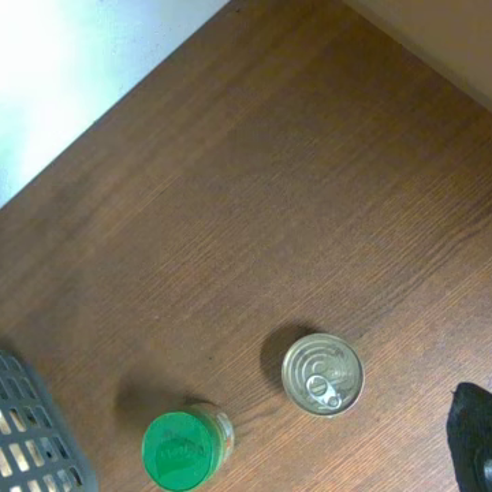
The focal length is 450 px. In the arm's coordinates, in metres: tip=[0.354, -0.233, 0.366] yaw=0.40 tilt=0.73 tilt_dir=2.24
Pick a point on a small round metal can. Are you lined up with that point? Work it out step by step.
Small round metal can: pixel (323, 368)
Going straight down, the gripper lands at: (308, 375)
Gap right in the image ~ 0.014 m
Gap up in the image ~ 0.007 m
Image right, in the arm's axes = (cos(yaw), sin(yaw)) = (cos(0.40), sin(0.40)) = (0.921, 0.389)
Image up, in the arm's axes = (-sin(yaw), cos(yaw)) = (-0.389, 0.921)
Move = gap right * image right + gap up * image up = 0.014 * (0.921, 0.389) + 0.007 * (-0.389, 0.921) = (0.010, 0.012) m
Goal = tip + move = (0.354, -0.233) + (0.010, 0.012) = (0.364, -0.221) m
Distance to move = sqrt(0.010**2 + 0.012**2) = 0.016 m
Lined up (within 0.02 m)? 0.016 < 0.02, so yes
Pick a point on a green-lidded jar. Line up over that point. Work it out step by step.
Green-lidded jar: pixel (189, 442)
Going straight down, the gripper lands at: (308, 375)
Gap right in the image ~ -0.100 m
Gap up in the image ~ -0.054 m
Image right, in the arm's axes = (cos(yaw), sin(yaw)) = (cos(0.40), sin(0.40)) = (0.921, 0.389)
Image up, in the arm's axes = (-sin(yaw), cos(yaw)) = (-0.389, 0.921)
Move = gap right * image right + gap up * image up = -0.100 * (0.921, 0.389) + (-0.054) * (-0.389, 0.921) = (-0.071, -0.089) m
Goal = tip + move = (0.354, -0.233) + (-0.071, -0.089) = (0.283, -0.322) m
Distance to move = sqrt((-0.071)**2 + (-0.089)**2) = 0.114 m
Already lined up (within 0.02 m)? 0.114 >= 0.02, so no
